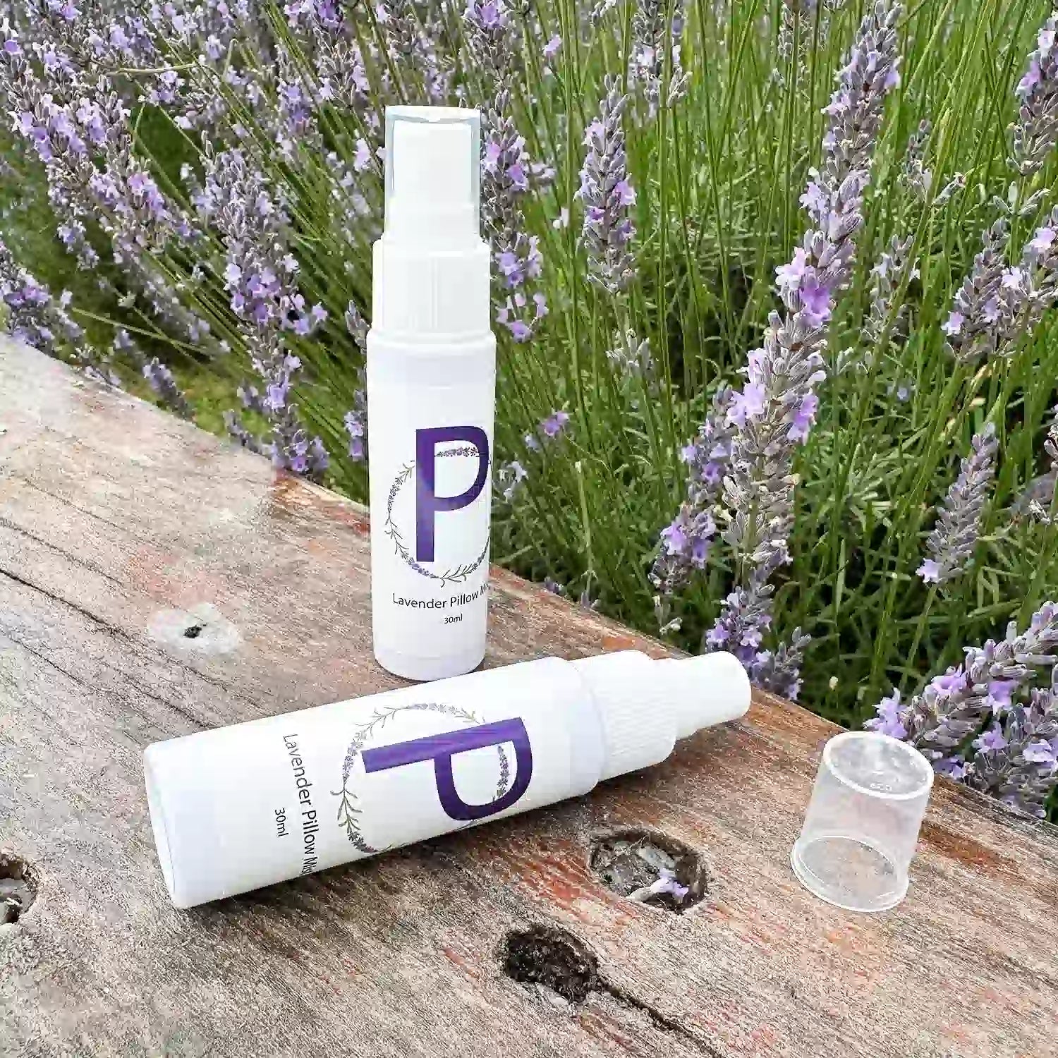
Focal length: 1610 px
How far is the purple lavender flower at (262,306) from the clear plastic cap at (862,822)? A rough figure will do. 22 centimeters
Depth estimate for the white spray pump nozzle at (433,175), please. A rough figure will do. 30 centimeters
Can you tell how far the point at (429,864) is from the camera? A rough figure will do. 29 centimeters
how far between the white spray pump nozzle at (433,175) and the bottle cap at (431,230)
A rough figure will do. 1 centimeter
dist the white spray bottle at (415,765) to the standing white spray bottle at (431,399)? A rough figure will do. 7 centimeters
The point at (429,864) from the point at (673,743), distance? A rough figure will do. 5 centimeters
Compute the depth of the bottle cap at (431,230) in camera coordinates. A rough figure will do. 30 centimeters
